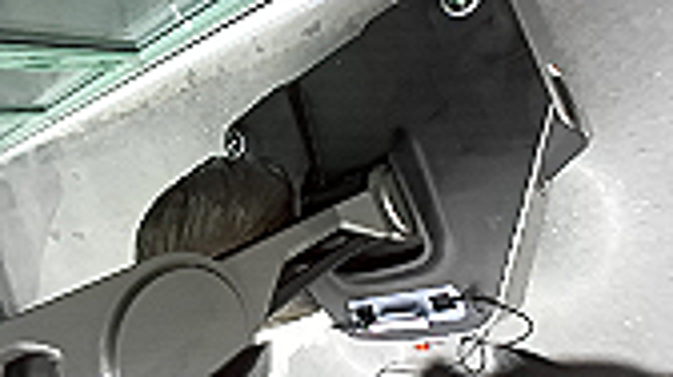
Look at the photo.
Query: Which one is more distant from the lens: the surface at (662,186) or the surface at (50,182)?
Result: the surface at (50,182)
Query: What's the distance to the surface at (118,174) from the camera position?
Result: 169.2 centimeters
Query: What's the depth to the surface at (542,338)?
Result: 84.0 centimeters
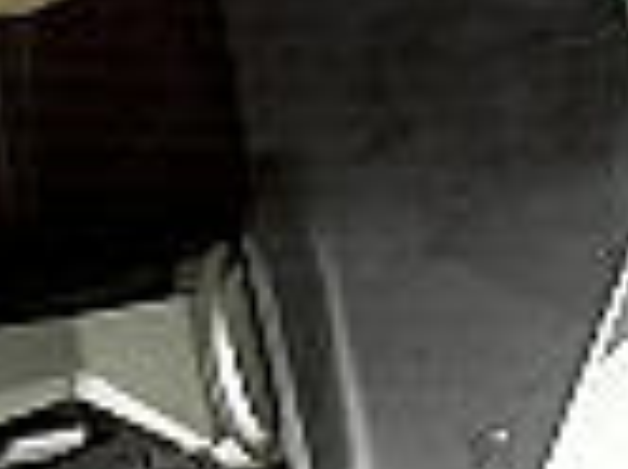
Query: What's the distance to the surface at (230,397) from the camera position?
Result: 33.6 centimeters
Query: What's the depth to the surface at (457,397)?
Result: 38.0 centimeters
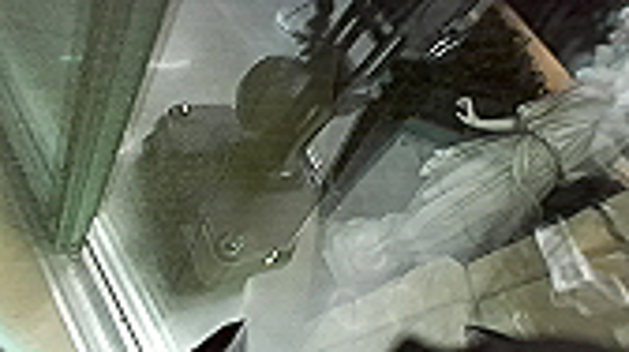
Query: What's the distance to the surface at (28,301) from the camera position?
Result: 100.0 centimeters
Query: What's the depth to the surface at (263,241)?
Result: 109.3 centimeters
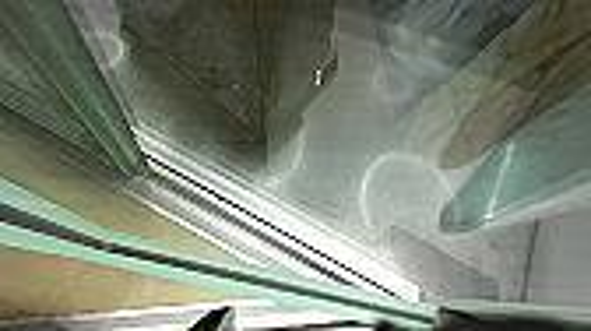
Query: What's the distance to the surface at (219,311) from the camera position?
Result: 12.5 centimeters
